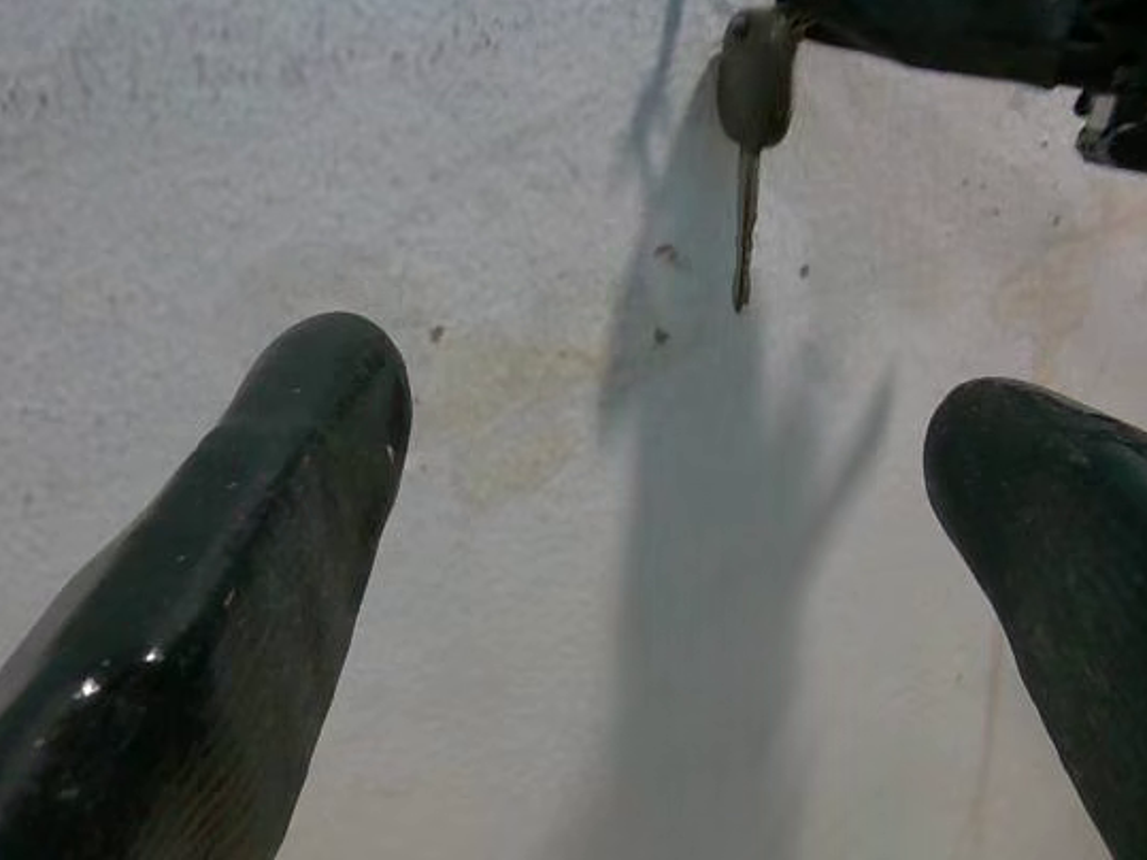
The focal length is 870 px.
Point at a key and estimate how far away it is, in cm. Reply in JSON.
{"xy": [750, 116], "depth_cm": 22.6}
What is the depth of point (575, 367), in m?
0.245
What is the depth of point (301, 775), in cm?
7.5
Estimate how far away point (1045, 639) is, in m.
0.082
